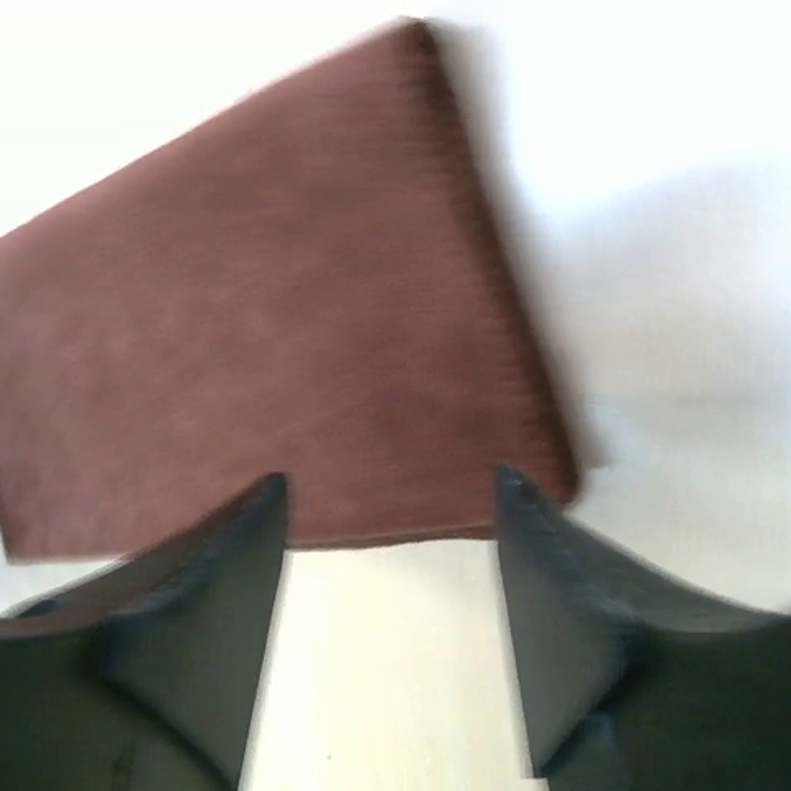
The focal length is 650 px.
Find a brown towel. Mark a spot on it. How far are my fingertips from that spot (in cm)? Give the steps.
Where the fingertips would meet: at (390, 484), depth ≈ 14.9 cm
Brown towel: at (276, 295), depth ≈ 22.9 cm
Forward = object depth - fingertip depth = 22.9 - 14.9 = 8.0 cm
Right of the fingertips ≈ -4.3 cm
Down from the fingertips ≈ -5.6 cm
Total distance = sqrt(forward^2 + right^2 + down^2) = sqrt(8.0^2 + (-4.3)^2 + (-5.6)^2) = 10.7 cm
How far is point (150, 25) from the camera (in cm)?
22.6
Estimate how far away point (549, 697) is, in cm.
9.6
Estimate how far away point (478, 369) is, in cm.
20.0
